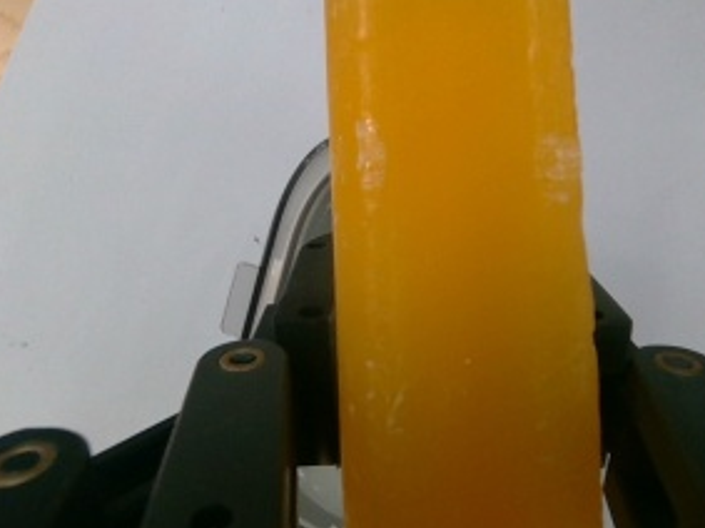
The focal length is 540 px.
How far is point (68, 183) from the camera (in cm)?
22.6
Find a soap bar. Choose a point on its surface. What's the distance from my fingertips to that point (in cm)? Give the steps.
Where the fingertips would meet: at (417, 268), depth ≈ 10.8 cm
Soap bar: at (469, 387), depth ≈ 7.2 cm
Forward = object depth - fingertip depth = 7.2 - 10.8 = -3.6 cm
Right of the fingertips ≈ 0.5 cm
Down from the fingertips ≈ 1.7 cm
Distance = √(forward² + right² + down²) = √((-3.6)² + 0.5² + 1.7²) = 4.0 cm
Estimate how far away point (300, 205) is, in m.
0.152
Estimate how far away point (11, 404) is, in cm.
21.1
